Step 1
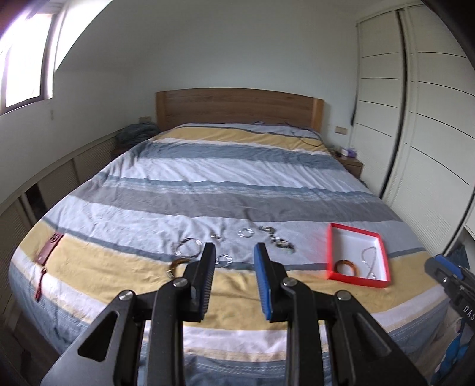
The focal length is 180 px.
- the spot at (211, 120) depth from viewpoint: 1829 mm
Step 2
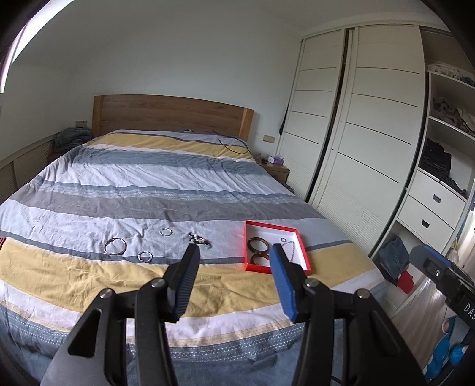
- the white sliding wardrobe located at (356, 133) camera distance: 1243 mm
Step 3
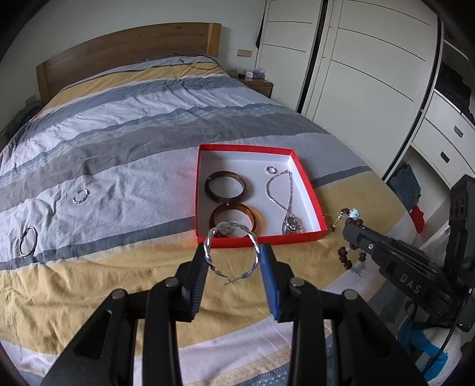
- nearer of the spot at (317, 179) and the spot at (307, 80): the spot at (317, 179)
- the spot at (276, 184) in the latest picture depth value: 361 mm
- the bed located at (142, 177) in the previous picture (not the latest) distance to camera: 865 mm
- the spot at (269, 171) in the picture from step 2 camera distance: 2062 mm
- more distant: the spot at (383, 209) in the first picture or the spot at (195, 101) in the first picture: the spot at (195, 101) in the first picture
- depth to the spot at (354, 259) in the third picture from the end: 455 mm
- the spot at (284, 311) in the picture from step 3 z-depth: 64 mm
